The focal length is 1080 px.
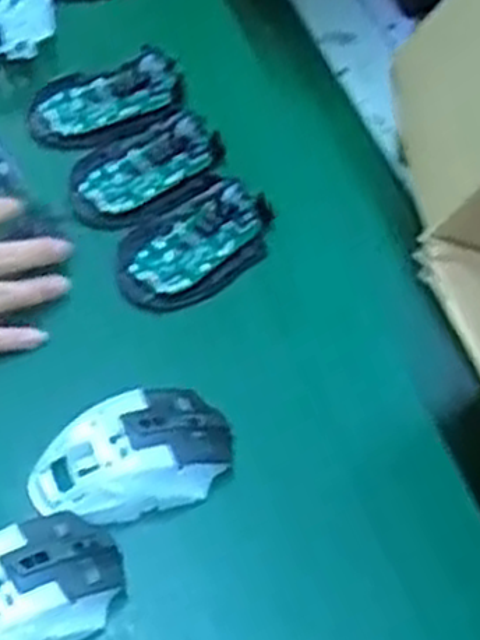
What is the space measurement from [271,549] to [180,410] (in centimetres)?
9.5

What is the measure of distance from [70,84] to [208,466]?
0.348m

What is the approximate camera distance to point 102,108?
2.655 feet

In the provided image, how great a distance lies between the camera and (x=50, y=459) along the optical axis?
1.977 feet

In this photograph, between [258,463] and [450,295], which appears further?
[258,463]

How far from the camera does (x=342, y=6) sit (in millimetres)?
882

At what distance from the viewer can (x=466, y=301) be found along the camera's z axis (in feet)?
1.901

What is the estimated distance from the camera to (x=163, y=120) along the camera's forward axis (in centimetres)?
79.6

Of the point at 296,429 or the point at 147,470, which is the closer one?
the point at 147,470

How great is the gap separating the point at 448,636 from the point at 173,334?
0.248 metres

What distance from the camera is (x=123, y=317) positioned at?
0.693m

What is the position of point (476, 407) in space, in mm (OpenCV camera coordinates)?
(136, 51, 640)

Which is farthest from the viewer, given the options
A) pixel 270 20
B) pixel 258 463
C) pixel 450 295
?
pixel 270 20

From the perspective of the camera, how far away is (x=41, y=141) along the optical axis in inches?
31.23

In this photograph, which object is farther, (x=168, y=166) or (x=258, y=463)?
(x=168, y=166)

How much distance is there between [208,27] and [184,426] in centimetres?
39.2

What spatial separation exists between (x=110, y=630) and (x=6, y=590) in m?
0.061

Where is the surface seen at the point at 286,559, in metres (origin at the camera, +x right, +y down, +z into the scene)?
(0.026, 0.132, 0.590)

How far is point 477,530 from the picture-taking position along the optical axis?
1.973 ft

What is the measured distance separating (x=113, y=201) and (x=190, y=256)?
7.2cm

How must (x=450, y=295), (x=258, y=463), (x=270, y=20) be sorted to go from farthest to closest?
1. (x=270, y=20)
2. (x=258, y=463)
3. (x=450, y=295)

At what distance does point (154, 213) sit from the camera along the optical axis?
2.440 feet

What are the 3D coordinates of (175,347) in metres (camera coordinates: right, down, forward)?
(-0.041, 0.017, 0.680)
